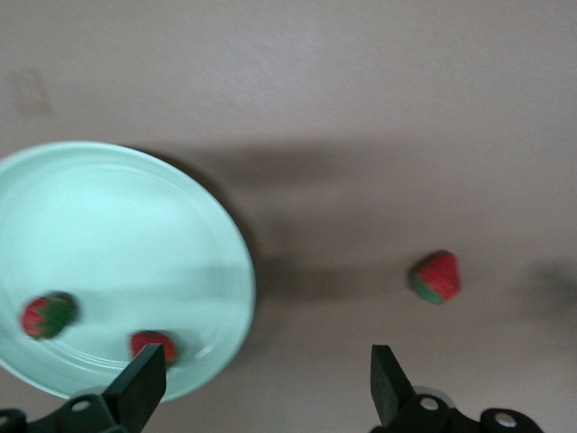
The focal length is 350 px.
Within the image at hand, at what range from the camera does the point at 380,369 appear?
0.435 feet

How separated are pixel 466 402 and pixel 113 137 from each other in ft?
1.187

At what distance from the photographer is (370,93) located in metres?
0.231

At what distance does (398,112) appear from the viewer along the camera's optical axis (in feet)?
0.774

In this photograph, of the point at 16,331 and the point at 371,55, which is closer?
the point at 371,55

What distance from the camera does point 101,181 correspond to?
0.232 m

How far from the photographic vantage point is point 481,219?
262mm

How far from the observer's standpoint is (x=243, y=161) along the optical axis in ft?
0.787

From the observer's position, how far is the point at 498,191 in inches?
10.08

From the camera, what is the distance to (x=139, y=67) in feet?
0.720

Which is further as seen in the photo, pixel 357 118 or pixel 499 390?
pixel 499 390

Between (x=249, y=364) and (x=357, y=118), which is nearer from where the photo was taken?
(x=357, y=118)

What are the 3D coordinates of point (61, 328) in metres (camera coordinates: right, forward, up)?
(-0.163, 0.246, -0.077)

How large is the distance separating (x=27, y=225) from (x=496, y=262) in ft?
1.134

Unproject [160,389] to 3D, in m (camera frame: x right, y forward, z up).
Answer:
(-0.055, 0.145, -0.071)

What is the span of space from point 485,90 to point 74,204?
290 millimetres

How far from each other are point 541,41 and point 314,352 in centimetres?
27.5

